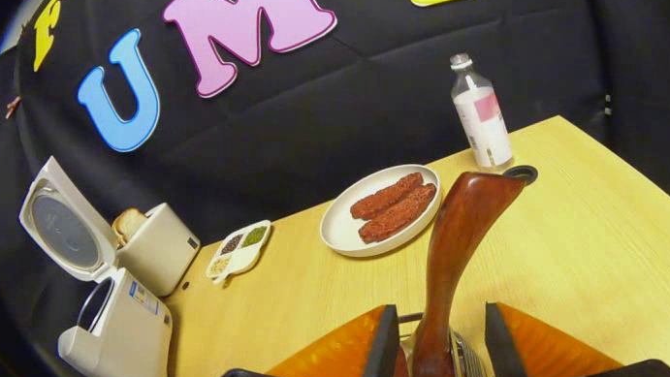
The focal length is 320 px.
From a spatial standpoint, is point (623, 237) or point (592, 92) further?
point (592, 92)

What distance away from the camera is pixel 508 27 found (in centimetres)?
47.7

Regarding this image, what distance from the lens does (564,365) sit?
0.214ft

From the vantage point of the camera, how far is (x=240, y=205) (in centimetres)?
75.8

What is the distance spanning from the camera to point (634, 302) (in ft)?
0.441

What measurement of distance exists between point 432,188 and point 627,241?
266mm

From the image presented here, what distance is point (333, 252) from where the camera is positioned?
441 mm

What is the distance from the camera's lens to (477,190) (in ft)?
0.372

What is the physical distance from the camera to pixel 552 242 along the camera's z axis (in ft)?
0.775

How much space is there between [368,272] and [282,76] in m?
0.457

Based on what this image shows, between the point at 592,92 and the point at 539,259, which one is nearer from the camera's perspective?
the point at 539,259

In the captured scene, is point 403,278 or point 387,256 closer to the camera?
point 403,278

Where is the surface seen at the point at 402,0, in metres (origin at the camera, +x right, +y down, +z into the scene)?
(0.100, -0.409, 0.487)

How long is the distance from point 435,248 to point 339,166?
1.807 ft

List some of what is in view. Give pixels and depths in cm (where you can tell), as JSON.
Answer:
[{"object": "cooker", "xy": [114, 329]}, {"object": "beige box-shaped appliance", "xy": [158, 247]}, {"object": "spoon", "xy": [454, 252], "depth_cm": 12.3}, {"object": "pink label", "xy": [485, 112], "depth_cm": 34.4}]

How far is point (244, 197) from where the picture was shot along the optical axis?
744 mm

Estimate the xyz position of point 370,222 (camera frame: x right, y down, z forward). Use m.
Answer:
(0.049, 0.054, 0.435)

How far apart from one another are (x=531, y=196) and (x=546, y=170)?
5.7 cm
